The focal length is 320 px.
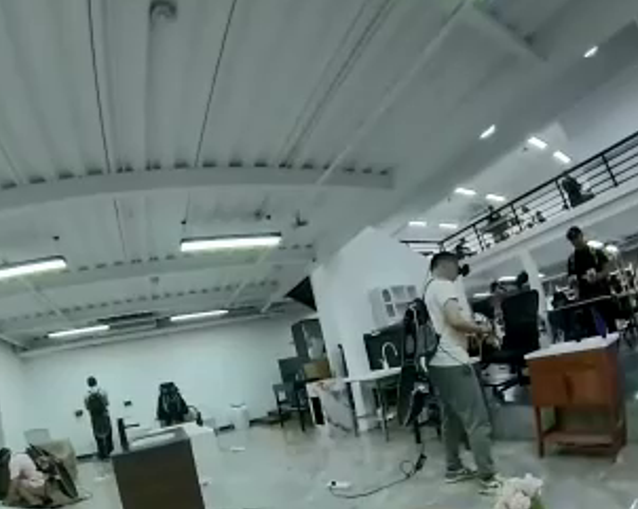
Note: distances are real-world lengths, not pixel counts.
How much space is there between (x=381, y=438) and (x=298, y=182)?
287.0 cm

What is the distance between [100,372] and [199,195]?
129.14 inches

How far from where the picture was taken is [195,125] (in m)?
2.20

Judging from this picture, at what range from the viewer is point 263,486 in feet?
7.44

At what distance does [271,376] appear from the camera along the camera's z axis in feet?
15.96

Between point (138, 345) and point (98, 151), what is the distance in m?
3.34

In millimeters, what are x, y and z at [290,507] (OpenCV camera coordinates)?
(-122, 1749, 1773)

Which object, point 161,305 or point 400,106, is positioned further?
point 161,305

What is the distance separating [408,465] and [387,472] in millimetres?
196

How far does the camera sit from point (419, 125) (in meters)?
2.94

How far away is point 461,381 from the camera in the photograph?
6.002 ft

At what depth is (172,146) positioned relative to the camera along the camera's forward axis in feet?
7.51

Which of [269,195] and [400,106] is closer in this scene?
[400,106]

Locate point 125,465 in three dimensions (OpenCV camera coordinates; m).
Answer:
(-0.977, 1.052, 1.185)

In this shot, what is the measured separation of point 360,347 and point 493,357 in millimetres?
1985

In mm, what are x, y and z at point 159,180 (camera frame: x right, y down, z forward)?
(-1222, -645, 2404)

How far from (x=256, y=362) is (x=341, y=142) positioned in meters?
3.53

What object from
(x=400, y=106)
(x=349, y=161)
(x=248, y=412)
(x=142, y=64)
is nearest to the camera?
(x=142, y=64)

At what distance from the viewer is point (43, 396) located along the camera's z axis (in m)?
3.39

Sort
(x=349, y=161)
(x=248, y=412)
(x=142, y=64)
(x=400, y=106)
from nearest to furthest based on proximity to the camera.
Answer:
(x=142, y=64)
(x=400, y=106)
(x=349, y=161)
(x=248, y=412)

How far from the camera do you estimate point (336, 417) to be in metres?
4.03

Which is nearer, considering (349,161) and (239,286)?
(349,161)

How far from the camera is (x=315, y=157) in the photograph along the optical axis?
9.915 feet
